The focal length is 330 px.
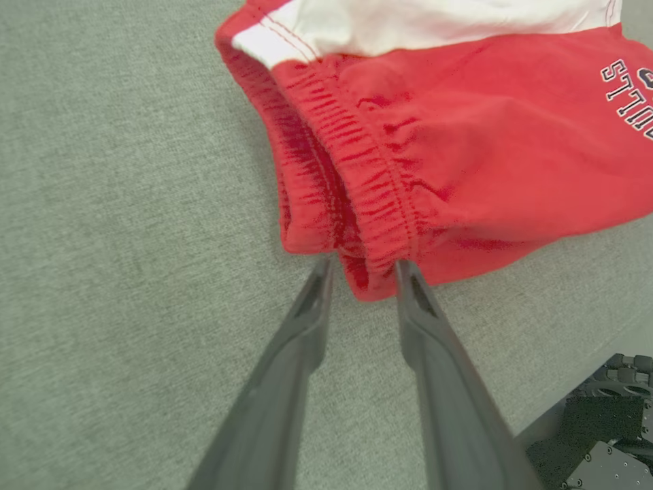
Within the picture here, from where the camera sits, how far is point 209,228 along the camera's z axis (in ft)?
0.435

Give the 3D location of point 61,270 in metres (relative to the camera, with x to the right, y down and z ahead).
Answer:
(-0.090, 0.009, 0.120)

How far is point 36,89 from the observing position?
5.47 inches

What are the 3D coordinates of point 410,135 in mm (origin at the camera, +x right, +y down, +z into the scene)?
(31, -41, 120)

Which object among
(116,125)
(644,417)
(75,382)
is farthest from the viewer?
(644,417)

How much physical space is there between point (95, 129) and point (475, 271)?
0.165 m

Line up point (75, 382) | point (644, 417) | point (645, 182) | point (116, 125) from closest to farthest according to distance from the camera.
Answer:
point (75, 382) → point (116, 125) → point (645, 182) → point (644, 417)

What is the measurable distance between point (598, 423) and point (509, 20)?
0.468 metres

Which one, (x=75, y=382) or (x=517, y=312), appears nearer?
(x=75, y=382)

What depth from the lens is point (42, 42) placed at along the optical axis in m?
0.147

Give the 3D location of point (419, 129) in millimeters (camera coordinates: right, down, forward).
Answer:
(35, -44, 123)

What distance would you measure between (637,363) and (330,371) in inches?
18.97

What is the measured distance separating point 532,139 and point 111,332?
18.9 centimetres

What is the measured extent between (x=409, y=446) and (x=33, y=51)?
0.227m

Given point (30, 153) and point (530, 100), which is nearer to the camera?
point (30, 153)

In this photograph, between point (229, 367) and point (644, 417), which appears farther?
point (644, 417)

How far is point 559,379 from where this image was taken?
0.490ft

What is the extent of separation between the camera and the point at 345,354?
13.2 centimetres

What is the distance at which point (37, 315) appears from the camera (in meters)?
0.116

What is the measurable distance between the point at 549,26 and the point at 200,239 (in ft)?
0.773

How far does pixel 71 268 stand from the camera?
0.397 ft

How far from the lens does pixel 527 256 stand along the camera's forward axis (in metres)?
0.159

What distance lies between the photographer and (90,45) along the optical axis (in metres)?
0.150
